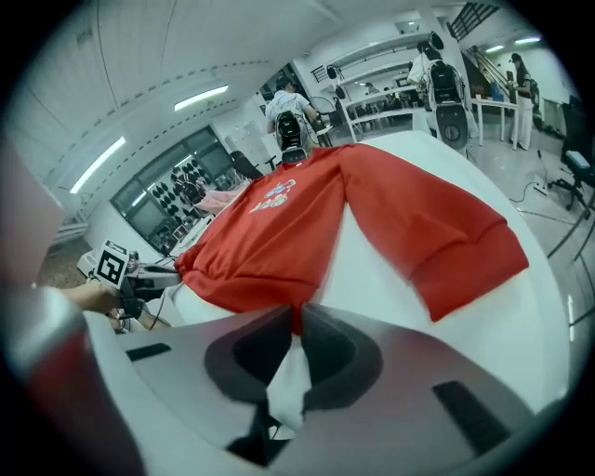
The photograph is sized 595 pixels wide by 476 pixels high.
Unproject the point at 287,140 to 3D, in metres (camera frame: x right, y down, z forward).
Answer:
(-0.096, -1.086, 1.421)

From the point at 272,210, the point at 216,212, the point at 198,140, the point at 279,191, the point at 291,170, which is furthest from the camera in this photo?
the point at 198,140

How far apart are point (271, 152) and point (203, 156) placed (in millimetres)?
2163

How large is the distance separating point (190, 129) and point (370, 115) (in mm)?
4579

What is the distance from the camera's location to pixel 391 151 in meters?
0.25

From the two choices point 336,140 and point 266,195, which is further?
point 336,140

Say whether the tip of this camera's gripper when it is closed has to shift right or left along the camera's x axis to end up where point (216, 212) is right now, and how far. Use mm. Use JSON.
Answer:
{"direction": "left", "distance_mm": 1029}

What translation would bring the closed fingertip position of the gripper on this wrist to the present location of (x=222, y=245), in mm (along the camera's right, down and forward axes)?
(-144, -33, 162)

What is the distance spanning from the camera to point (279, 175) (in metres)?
0.48

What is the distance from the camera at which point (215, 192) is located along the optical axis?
2007mm

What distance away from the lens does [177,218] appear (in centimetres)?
327.1

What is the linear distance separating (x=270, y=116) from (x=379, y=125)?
3.15 meters

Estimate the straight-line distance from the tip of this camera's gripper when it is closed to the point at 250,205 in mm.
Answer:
326

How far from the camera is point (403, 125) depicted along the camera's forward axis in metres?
2.21

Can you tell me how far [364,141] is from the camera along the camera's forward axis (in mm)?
379

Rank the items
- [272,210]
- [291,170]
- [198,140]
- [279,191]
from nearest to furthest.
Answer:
[272,210] → [279,191] → [291,170] → [198,140]

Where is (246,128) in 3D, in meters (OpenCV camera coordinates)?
(-1.497, -3.263, 3.531)

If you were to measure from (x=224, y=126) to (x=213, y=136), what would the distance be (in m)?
0.47

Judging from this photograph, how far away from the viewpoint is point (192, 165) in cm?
332.5

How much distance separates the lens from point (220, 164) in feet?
12.73

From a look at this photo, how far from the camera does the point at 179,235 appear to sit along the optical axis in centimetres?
323.2

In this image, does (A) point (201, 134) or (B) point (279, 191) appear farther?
(A) point (201, 134)

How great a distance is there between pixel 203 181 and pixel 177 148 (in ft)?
4.28

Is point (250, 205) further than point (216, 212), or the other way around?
point (216, 212)

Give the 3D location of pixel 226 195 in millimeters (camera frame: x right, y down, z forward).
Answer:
(-1109, -643, 2058)

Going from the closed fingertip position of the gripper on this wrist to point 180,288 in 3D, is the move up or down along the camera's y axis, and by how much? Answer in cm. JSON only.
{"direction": "down", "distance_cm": 7.4}

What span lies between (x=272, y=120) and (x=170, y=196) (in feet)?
12.05
